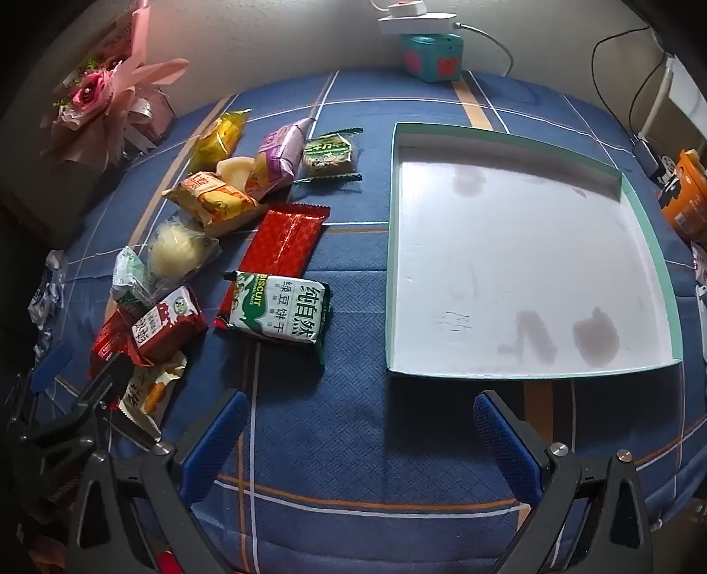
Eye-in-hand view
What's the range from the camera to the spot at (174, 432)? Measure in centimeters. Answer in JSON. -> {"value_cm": 19.9}
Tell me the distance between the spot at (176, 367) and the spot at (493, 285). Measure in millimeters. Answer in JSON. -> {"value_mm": 291}
